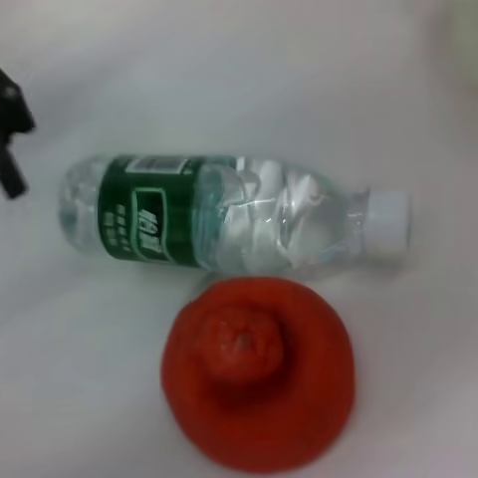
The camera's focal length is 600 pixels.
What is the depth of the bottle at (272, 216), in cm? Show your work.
True size: about 17.6 cm
Edge pixels: (59, 207), (409, 223)
Size in pixels = sqrt((409 - 59)^2 + (223 - 207)^2) = 350 px
Depth = focal length * true size / size in pixels = 600 * 17.6 / 350 = 30.2 cm
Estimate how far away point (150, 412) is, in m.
0.303
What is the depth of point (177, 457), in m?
0.287
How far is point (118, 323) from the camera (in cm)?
33.1
